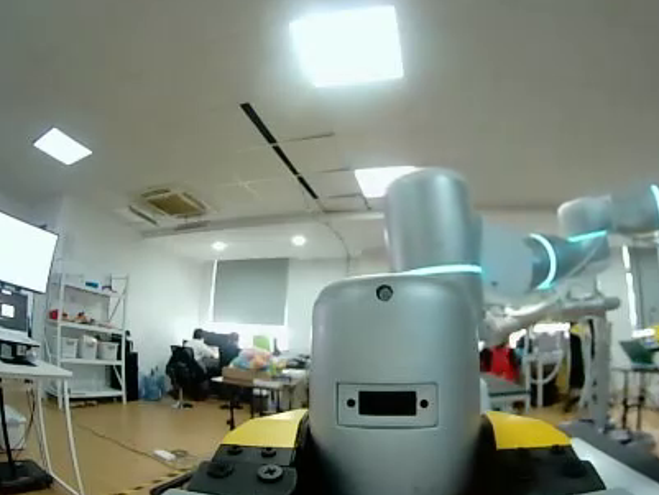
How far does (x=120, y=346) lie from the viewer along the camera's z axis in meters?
4.124

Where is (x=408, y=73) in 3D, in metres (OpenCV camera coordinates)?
(0.468, -1.159, 2.055)

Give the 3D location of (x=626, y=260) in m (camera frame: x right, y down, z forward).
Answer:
(4.873, 0.157, 4.226)

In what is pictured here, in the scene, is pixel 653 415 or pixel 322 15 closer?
pixel 322 15

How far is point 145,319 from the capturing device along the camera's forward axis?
496.9cm

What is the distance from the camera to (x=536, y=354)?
383.0 centimetres

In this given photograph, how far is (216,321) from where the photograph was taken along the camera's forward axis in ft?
19.106

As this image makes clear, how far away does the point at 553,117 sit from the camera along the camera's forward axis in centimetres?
218.0

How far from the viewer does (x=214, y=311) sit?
19.301ft

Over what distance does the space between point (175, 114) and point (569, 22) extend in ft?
9.260

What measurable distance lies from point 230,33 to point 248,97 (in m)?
0.624

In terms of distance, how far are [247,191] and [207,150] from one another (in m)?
0.918

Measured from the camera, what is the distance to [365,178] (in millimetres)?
3442

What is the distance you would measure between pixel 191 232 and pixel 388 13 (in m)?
4.174

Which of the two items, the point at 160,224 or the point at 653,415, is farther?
the point at 160,224

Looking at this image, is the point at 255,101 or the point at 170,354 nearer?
the point at 255,101

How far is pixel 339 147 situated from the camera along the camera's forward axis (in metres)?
2.977
